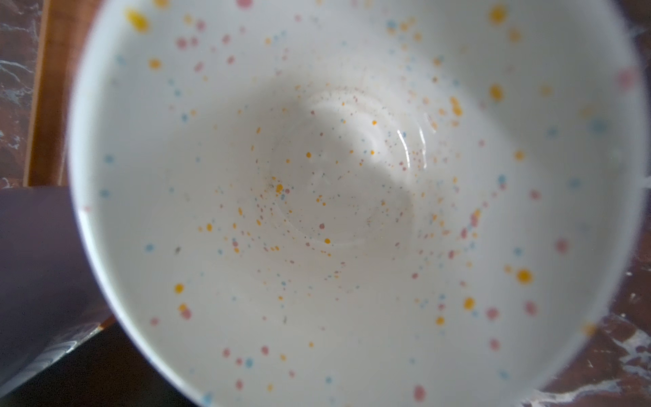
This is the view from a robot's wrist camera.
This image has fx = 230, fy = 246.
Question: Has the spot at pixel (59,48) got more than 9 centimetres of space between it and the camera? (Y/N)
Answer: Y

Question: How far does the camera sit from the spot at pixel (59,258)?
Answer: roughly 10.5 centimetres

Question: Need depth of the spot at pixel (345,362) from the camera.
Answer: roughly 5.8 centimetres

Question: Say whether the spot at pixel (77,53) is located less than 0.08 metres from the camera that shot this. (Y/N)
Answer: N

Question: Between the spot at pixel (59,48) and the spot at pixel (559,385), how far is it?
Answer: roughly 35.3 centimetres

